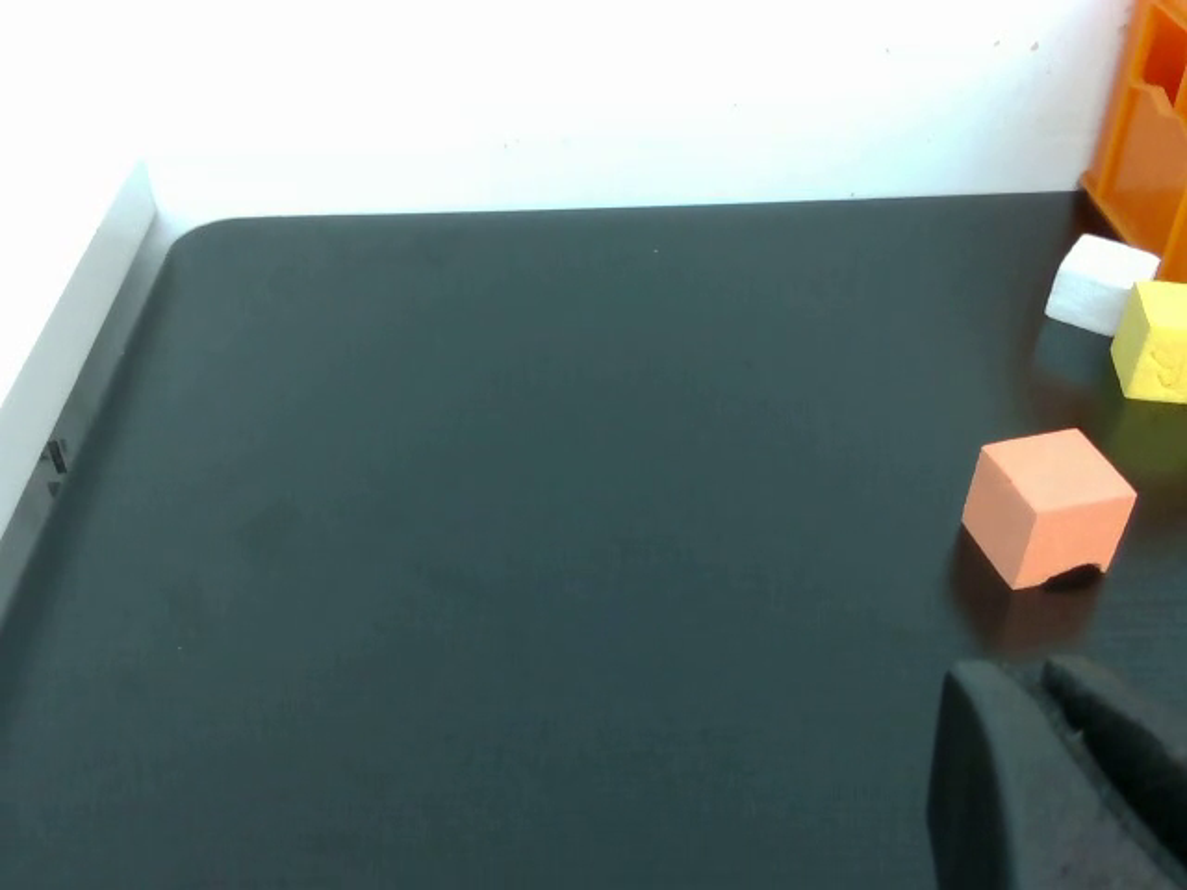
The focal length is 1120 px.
- Give me the depth of the orange cube. Measure in centimeters. Round it.
- Around 38 cm.
- Width across the orange cube, please. Measure in centimeters. Round it.
- About 6 cm across.
